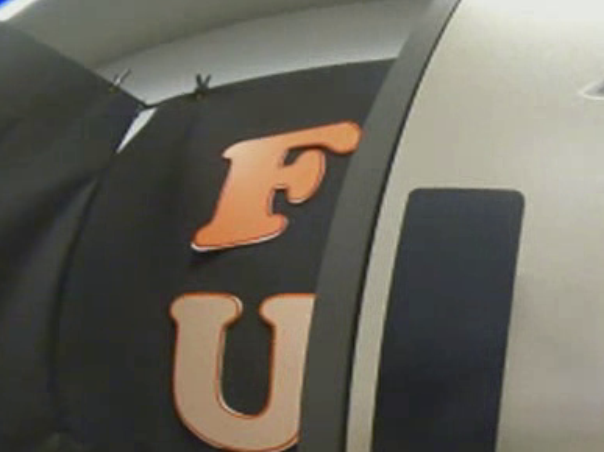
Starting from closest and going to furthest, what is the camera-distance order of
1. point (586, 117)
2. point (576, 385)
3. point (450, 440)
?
point (450, 440), point (576, 385), point (586, 117)

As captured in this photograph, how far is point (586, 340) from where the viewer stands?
5.25 inches

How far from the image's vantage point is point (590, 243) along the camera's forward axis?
148 millimetres

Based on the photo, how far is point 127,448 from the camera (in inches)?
26.49

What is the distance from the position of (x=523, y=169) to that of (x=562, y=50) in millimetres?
83

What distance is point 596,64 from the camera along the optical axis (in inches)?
7.37

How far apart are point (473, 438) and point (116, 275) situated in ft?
2.980

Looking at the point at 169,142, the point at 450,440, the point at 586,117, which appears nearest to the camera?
the point at 450,440

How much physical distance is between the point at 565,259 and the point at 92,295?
0.911 meters

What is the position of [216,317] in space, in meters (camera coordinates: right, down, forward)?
(-0.138, 0.150, 0.769)

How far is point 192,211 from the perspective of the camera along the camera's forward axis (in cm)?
92.9

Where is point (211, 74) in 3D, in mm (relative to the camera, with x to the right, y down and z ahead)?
(-263, -441, 1209)

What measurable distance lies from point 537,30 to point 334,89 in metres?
0.822

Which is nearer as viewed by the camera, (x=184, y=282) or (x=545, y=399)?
(x=545, y=399)

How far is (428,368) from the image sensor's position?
0.357 ft

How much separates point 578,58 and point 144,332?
0.764 meters

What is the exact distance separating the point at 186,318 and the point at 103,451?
269mm

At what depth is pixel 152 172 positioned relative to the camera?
3.402ft

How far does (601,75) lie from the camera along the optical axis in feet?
0.599

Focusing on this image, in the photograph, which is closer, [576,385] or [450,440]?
[450,440]

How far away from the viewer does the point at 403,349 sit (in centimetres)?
11.3

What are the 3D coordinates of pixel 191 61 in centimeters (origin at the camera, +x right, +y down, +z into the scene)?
(-29.8, -44.7, 111.0)

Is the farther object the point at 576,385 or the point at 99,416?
the point at 99,416
